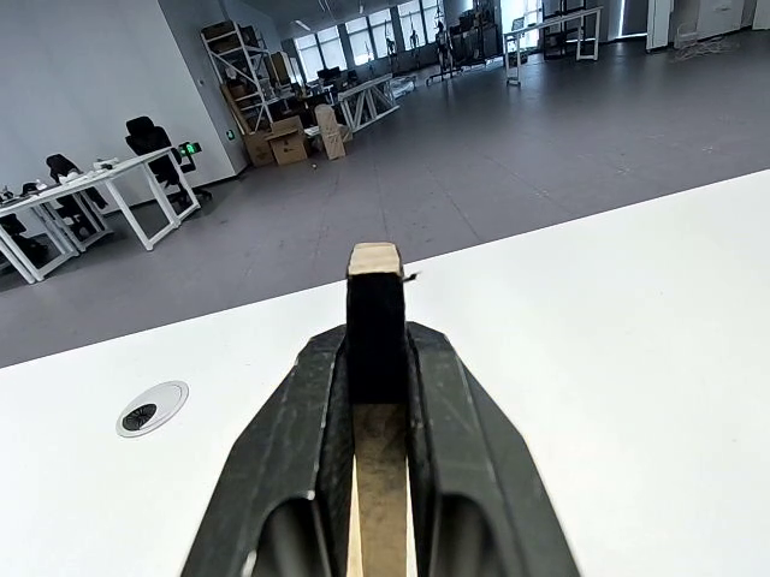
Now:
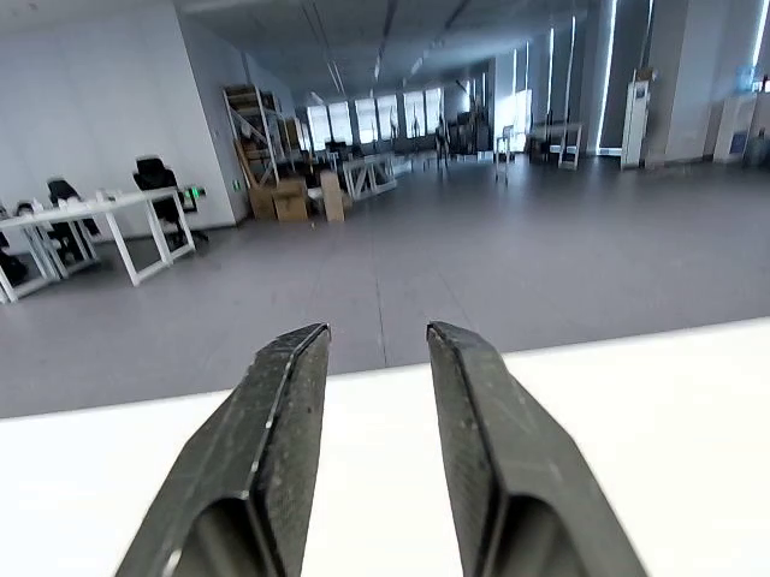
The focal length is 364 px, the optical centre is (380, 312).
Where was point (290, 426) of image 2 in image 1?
on the gripper
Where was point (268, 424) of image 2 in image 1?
on the gripper
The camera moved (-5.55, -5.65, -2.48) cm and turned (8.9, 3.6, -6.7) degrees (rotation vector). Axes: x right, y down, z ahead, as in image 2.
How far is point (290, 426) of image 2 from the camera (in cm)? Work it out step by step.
Match in image 1: it moves with the camera, so can't triangulate
Depth by eye ≈ 6.4 cm
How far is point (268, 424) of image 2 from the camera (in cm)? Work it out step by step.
Match in image 1: it moves with the camera, so can't triangulate
Depth by eye ≈ 6.0 cm
